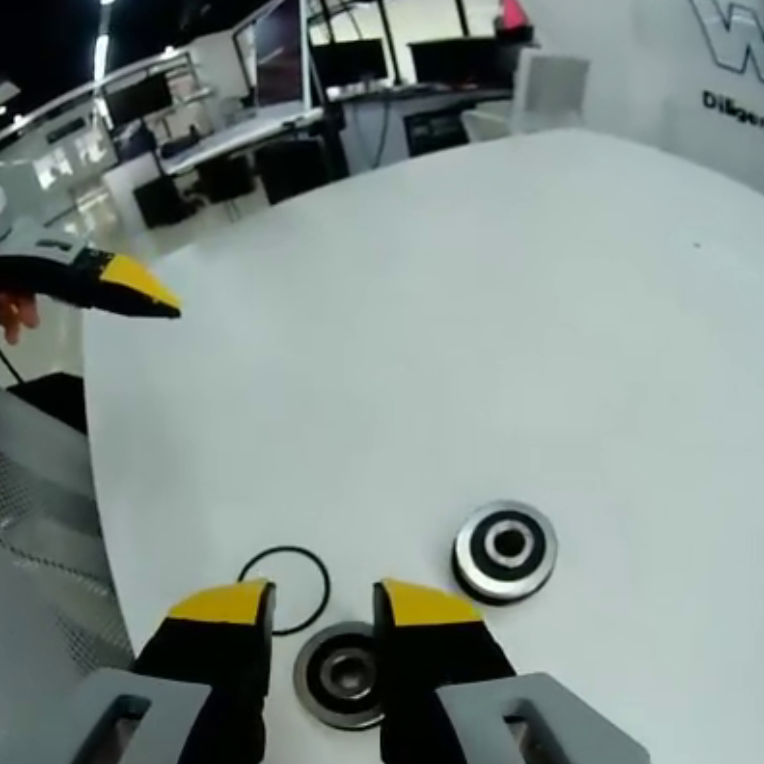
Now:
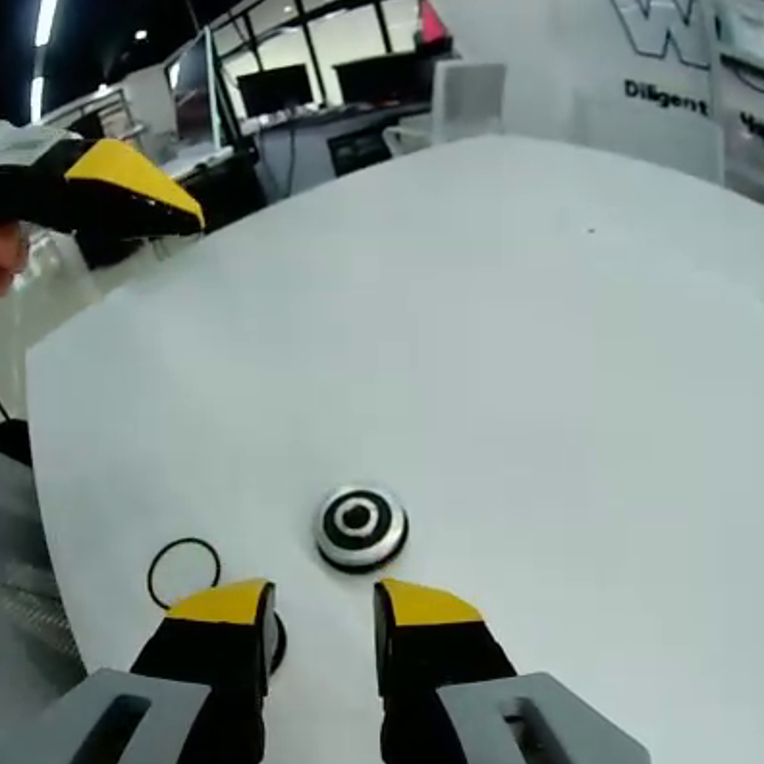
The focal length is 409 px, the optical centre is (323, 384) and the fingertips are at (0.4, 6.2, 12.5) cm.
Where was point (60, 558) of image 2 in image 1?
[119, 547]
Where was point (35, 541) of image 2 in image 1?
[88, 518]
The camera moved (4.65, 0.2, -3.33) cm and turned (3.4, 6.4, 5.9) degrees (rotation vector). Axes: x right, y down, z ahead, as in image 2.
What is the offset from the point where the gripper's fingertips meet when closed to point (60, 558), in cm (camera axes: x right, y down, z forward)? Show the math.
In image 1: (119, 547)
Lens distortion: too large to triangulate
Depth ≈ 20.4 cm
Right of the camera ≈ -16.7 cm
Down from the camera ≈ 11.1 cm
Offset = (right, down, depth) − fingertips = (-16.7, 11.1, 20.4) − (0.4, 6.2, 12.5) = (-17.1, 4.9, 7.9) cm
Between the fingers? no
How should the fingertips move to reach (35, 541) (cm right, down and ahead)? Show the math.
In image 1: (88, 518)
Lens distortion: too large to triangulate
Depth ≈ 24.8 cm
Right of the camera ≈ -22.8 cm
Down from the camera ≈ 12.5 cm
Offset = (right, down, depth) − fingertips = (-22.8, 12.5, 24.8) − (0.4, 6.2, 12.5) = (-23.2, 6.3, 12.3) cm
Between the fingers? no
